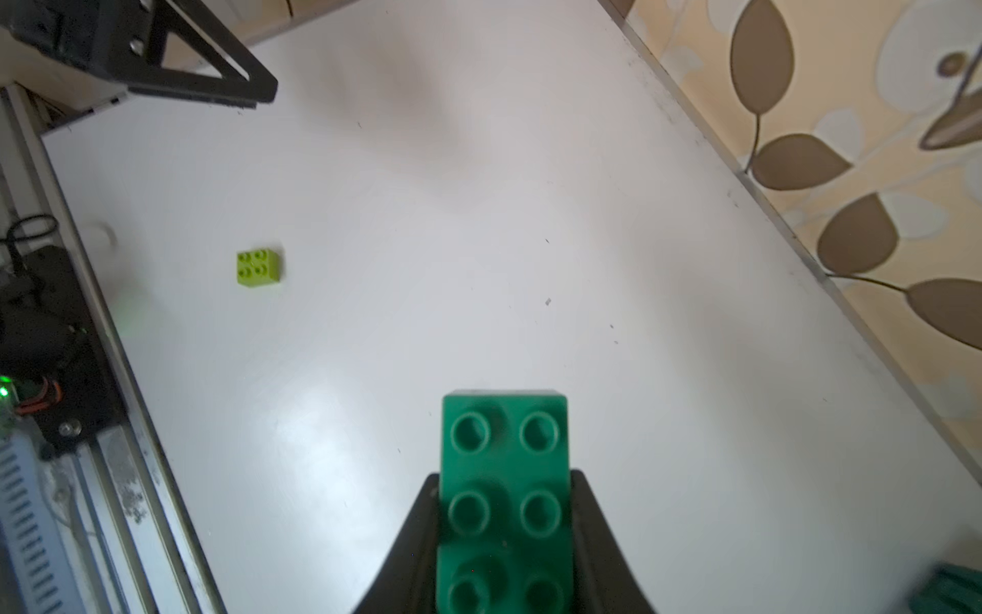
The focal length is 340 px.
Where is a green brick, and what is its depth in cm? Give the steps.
Location: (506, 533)
Endpoints: (440, 502), (568, 502)
Apparent size = 568 − 440 = 128 px
Real size ≈ 2.9 cm
Distance from the camera = focal length × real size / apparent size = 340 × 2.9 / 128 = 7.7 cm
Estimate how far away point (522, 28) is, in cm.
49.1
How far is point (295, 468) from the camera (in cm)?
34.1
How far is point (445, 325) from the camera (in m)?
0.383
